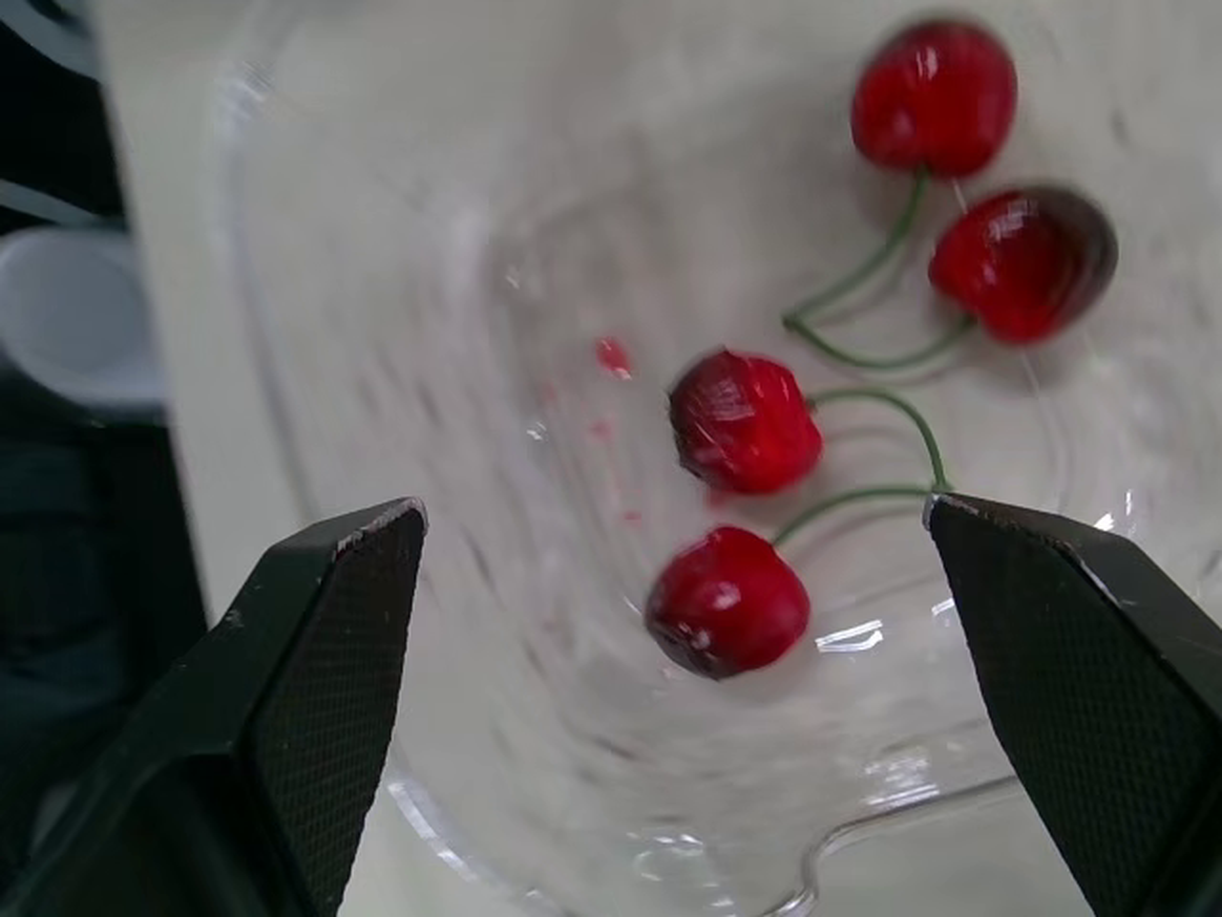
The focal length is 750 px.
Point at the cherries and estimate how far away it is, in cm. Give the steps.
Location: (745, 419)
Edges: (711, 356), (769, 493)
Span in the image = √((769 - 711)² + (493 - 356)²) = 149 px
Real span ≈ 3.2 cm
Distance from the camera = focal length · real span / span in the image = 750 · 3.2 / 149 = 16.1 cm
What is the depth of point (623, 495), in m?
0.177
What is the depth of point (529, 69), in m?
0.183
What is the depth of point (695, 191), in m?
0.175
